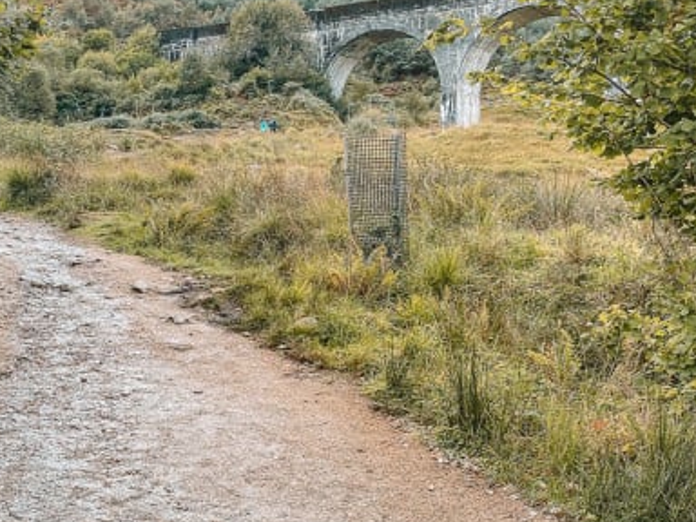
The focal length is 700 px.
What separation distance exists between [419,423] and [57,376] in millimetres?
2824

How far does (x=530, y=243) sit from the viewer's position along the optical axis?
314 inches

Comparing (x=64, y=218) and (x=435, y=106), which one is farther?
(x=435, y=106)

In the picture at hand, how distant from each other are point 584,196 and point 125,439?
7.37 m

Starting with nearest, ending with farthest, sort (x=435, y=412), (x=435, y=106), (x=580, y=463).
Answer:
(x=580, y=463)
(x=435, y=412)
(x=435, y=106)

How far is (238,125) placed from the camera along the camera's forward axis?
2436 cm

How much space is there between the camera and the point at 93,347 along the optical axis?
19.8 feet

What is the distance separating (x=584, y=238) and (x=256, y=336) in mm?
3557

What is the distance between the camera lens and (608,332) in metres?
5.31

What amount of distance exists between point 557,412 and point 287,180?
6.53 metres

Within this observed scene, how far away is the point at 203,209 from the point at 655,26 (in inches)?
281

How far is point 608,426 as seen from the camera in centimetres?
430

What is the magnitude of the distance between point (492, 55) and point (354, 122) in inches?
356

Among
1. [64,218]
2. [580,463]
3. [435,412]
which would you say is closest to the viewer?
[580,463]

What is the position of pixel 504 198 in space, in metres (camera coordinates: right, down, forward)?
(2.07, -0.86, 9.82)

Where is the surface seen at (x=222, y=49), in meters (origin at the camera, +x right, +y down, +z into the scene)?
(-5.84, -9.79, 31.50)

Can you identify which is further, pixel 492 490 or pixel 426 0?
pixel 426 0

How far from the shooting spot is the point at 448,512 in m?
3.91

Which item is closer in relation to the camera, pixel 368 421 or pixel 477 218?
pixel 368 421

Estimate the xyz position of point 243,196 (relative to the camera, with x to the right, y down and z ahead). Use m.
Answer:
(-1.53, -0.94, 10.04)

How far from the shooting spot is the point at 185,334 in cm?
659

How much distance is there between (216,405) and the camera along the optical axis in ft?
16.7

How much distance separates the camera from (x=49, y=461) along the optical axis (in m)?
4.04
